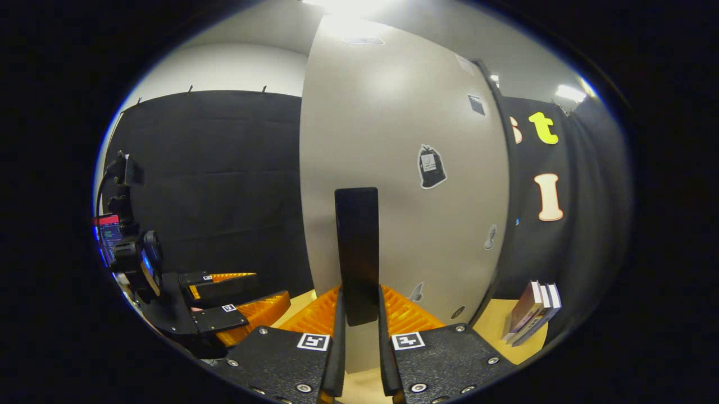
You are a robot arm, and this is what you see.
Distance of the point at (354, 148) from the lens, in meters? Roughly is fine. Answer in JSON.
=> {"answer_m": 0.14}
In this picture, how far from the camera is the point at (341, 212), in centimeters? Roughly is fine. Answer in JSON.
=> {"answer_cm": 11}
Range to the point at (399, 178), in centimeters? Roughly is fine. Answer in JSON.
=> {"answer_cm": 15}
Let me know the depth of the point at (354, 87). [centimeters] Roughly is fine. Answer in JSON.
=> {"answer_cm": 13}
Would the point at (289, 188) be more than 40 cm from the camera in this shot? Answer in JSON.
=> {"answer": true}
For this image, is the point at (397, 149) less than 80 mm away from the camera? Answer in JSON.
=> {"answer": false}
